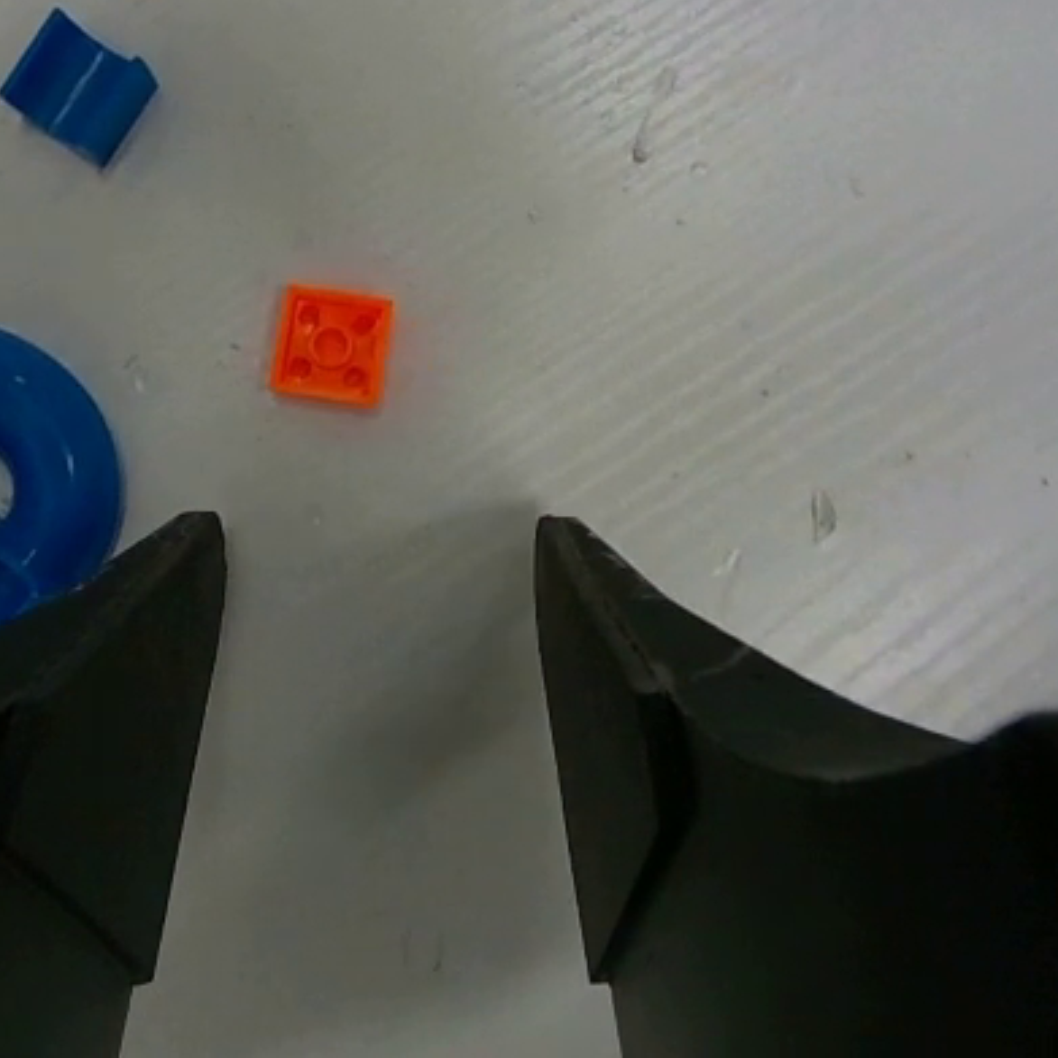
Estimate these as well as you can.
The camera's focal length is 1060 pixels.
<question>Which way, leftward or rightward in the camera's view, must the blue curved lego seen at (69, 85) be slid to knock into the orange brick seen at (334, 334)?
A: rightward B: leftward</question>
<answer>A</answer>
<question>Which way would a fan aimed from the orange brick seen at (334, 334) at the blue curved lego seen at (69, 85) push the air, right or left as seen by the camera?
A: right B: left</question>
<answer>B</answer>
